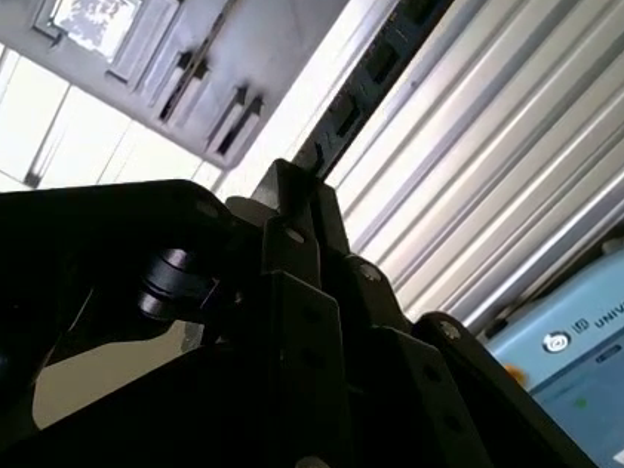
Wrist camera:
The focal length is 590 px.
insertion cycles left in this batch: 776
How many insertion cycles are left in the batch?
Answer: There are 776 insertion cycles left in the batch.
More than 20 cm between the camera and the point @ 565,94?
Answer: Yes.
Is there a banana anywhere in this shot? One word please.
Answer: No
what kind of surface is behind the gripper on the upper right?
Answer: Pale, ribbed metal-looking surface
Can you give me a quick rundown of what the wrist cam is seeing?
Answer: Black gripper linkages fill the lower middle of the view, closed around or right against a dark, slotted strip. Behind them are a grey panel with slots at upper left and pale ribbed metal-looking bars at upper right. A light blue device with printed lettering is partly visible at the right edge.
